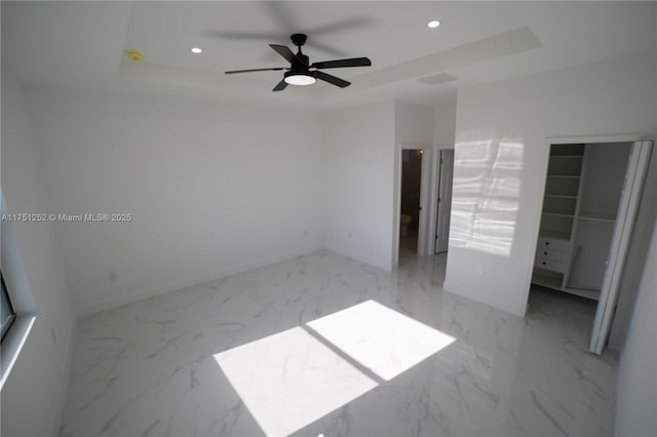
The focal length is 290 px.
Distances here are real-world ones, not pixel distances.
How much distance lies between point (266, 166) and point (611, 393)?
478cm

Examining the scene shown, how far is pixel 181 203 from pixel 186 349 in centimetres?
207

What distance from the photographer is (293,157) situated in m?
5.22

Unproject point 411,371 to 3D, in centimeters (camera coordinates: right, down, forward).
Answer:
(74, 137, 260)

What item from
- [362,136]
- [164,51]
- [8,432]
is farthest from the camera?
[362,136]

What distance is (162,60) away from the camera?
305cm

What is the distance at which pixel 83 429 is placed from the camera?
207cm

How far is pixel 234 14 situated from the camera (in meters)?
2.13

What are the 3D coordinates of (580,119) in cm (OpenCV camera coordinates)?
(245, -96, 282)

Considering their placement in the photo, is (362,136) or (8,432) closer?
(8,432)

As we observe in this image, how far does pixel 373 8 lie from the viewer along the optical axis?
6.79ft

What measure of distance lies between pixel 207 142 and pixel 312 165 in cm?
195

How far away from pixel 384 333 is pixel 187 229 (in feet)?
10.1

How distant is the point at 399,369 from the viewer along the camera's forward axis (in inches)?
103

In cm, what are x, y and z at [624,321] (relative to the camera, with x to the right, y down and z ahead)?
(283, 98, 277)

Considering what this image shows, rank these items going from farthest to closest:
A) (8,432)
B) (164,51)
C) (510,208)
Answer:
(510,208) → (164,51) → (8,432)

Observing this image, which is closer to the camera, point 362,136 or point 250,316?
point 250,316

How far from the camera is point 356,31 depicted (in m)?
2.43

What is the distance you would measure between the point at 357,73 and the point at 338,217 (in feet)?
8.75

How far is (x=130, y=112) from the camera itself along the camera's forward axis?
360 centimetres

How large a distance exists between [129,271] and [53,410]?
6.65ft

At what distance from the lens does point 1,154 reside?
1.90 metres
